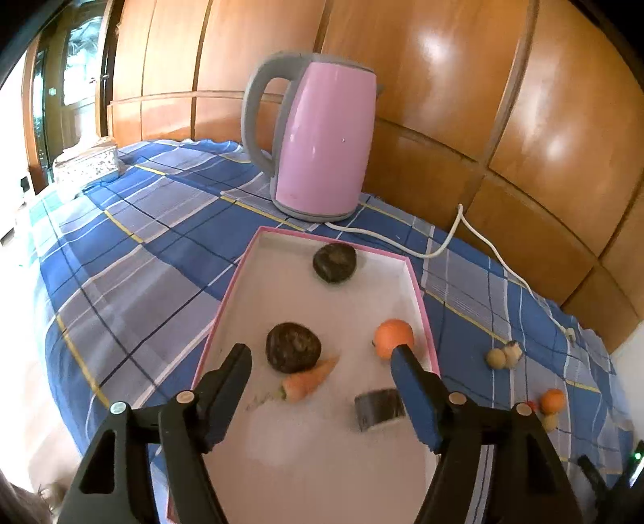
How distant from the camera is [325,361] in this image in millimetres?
198

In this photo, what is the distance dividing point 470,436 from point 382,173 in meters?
0.497

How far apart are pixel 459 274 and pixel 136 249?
1.584 ft

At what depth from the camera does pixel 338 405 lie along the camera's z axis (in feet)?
0.570

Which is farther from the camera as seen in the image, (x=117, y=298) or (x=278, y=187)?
(x=278, y=187)

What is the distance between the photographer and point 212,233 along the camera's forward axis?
0.311 meters

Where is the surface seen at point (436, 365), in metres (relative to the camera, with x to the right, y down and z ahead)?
(0.101, 0.089, 0.188)

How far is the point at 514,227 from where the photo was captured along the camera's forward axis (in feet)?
1.293

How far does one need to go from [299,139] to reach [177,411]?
0.326 m

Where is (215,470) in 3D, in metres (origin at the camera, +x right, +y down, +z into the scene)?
(-0.075, 0.142, 0.114)

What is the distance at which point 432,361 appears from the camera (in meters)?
0.193

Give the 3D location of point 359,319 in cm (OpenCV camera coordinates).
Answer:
(3.9, 5.8, 24.6)

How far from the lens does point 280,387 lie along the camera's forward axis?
0.162 m

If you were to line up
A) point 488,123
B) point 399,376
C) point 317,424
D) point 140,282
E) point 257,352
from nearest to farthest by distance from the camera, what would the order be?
point 399,376, point 317,424, point 257,352, point 140,282, point 488,123

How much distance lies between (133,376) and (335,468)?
179 millimetres

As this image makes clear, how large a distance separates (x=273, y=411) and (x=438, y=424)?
0.140 m

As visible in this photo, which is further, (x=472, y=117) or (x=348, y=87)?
(x=472, y=117)

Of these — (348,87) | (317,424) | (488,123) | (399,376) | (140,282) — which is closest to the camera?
(399,376)

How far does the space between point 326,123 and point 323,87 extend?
0.051 meters

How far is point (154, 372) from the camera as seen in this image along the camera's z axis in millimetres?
156

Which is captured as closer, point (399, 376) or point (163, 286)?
point (399, 376)

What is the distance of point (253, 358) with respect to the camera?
19.1cm

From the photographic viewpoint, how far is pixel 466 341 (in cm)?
26.1
